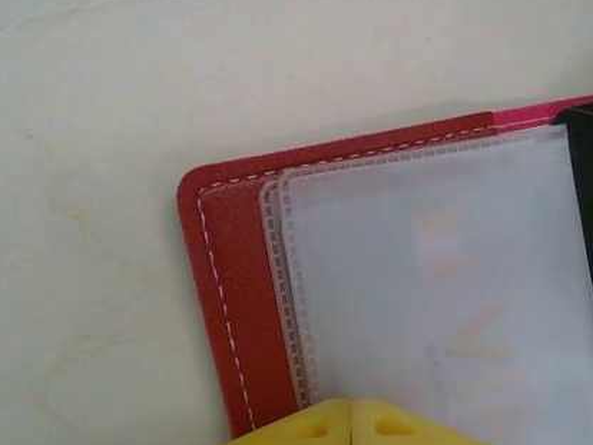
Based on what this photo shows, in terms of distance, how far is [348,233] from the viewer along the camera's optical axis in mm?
94

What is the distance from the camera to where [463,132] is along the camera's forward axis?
0.099 meters

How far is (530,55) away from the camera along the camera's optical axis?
0.357ft

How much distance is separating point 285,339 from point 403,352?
20mm

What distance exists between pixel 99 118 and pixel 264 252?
34 mm

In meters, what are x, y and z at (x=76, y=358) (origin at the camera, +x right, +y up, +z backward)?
(-0.034, -0.021, -0.091)

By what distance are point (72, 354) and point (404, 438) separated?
0.053m

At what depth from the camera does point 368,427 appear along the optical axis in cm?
7.9

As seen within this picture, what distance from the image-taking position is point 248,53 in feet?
0.315

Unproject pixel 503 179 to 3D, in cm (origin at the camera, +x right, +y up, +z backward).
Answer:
(3.7, 0.8, -9.7)

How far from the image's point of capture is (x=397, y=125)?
10.2cm

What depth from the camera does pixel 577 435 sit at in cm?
10.1

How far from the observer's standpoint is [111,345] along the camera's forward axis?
92 mm

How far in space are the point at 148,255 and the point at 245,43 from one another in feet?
0.127

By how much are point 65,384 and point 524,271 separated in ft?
0.260

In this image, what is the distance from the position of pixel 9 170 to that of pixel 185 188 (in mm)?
26

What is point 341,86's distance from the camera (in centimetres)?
10.0

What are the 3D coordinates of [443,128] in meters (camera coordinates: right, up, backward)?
(0.026, 0.017, -0.099)
